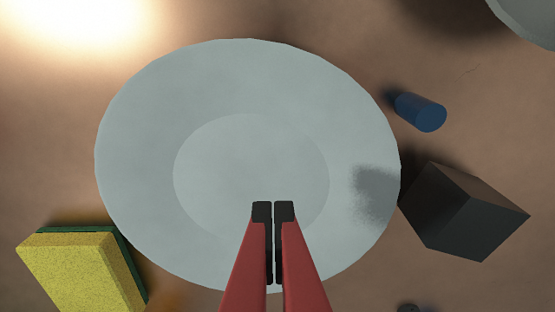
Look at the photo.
Q: Who is nearer to the camera, the plate at (241, 152) or the cylinder at (420, 112)?
[A] the cylinder
[B] the plate
A: [A]
Q: For this image, determine the depth of the cube at (459, 212).
[A] 148 mm
[B] 222 mm
A: [A]
Q: Verify: the spot at pixel (368, 72) has smaller depth from the camera than the spot at pixel (76, 183).
[A] Yes
[B] No
A: [A]
Q: What's nearer the camera in this picture, the spot at pixel (122, 310) or the spot at pixel (517, 94)?
[A] the spot at pixel (517, 94)
[B] the spot at pixel (122, 310)
A: [A]
Q: What is the distance between the camera and the sponge at (84, 269)?
[A] 203 mm
[B] 346 mm
A: [A]
Q: Out of the spot at pixel (107, 168) and the spot at pixel (177, 298), which is closer in?
[A] the spot at pixel (107, 168)
[B] the spot at pixel (177, 298)
A: [A]
Q: What's the camera's distance to the spot at pixel (482, 206)?
[A] 146 mm
[B] 211 mm
[C] 101 mm
A: [A]
Q: Tell me how far it is between the cylinder at (420, 112) and the plate at (241, 152).
[A] 250 mm
[B] 115 mm
A: [B]
